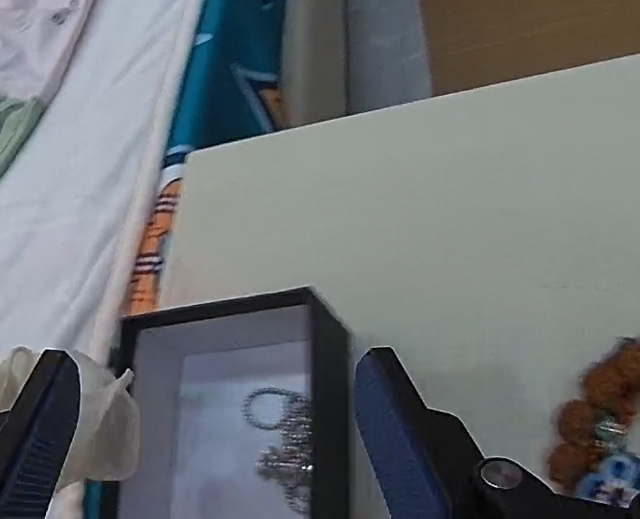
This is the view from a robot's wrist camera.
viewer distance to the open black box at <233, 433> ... 28.8 cm
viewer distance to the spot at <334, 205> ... 34.1 cm
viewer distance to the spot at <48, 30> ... 59.5 cm
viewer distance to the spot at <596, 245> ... 26.7 cm
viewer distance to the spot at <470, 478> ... 8.3 cm
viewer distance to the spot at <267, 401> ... 29.5 cm
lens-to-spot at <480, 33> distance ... 95.1 cm
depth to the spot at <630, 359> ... 21.3 cm
